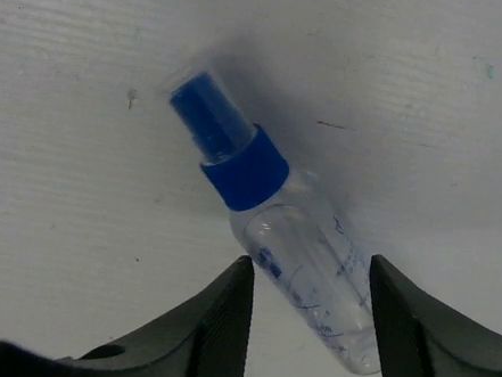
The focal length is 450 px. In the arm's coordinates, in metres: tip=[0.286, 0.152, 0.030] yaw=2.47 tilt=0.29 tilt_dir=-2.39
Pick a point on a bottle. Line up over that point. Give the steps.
Bottle: at (286, 224)
Going straight down, the gripper lands at: (312, 252)
Offset right in the picture: about -0.008 m
Offset up in the picture: about 0.014 m
Picture right, in the arm's axes = (cos(yaw), sin(yaw)) = (cos(2.47), sin(2.47)) = (-0.783, 0.622)
Picture up, in the arm's axes = (-sin(yaw), cos(yaw)) = (-0.622, -0.783)
Move = offset right * picture right + offset up * picture up = -0.008 * (-0.783, 0.622) + 0.014 * (-0.622, -0.783) = (-0.002, -0.016) m
Goal = tip + move = (0.286, 0.152) + (-0.002, -0.016) = (0.284, 0.136) m
Distance to move = sqrt((-0.002)^2 + (-0.016)^2) = 0.016 m
Lined up before moving (within 0.02 m)? 0.016 < 0.02, so yes
